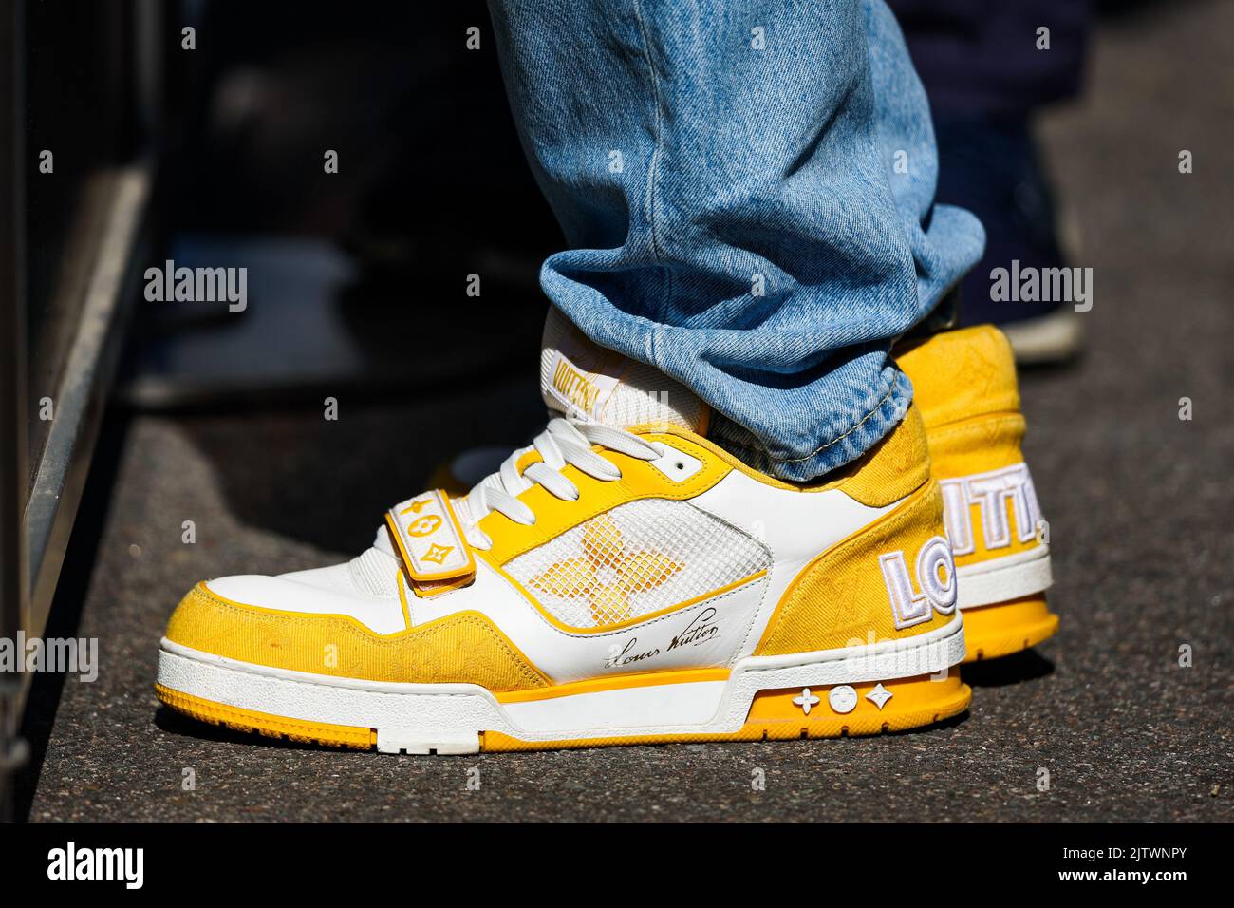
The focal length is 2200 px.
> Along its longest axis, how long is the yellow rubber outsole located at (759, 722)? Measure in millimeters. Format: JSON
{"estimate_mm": 310}
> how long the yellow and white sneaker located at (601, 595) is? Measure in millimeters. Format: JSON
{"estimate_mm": 299}
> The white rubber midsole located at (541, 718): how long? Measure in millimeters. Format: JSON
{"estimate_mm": 305}
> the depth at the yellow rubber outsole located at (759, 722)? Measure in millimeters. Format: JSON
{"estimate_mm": 856}
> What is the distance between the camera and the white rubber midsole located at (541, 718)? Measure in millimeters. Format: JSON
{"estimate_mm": 840}
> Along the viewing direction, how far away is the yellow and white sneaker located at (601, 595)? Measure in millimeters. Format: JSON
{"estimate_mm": 832}
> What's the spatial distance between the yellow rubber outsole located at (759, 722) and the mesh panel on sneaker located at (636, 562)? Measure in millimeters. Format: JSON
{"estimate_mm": 83}
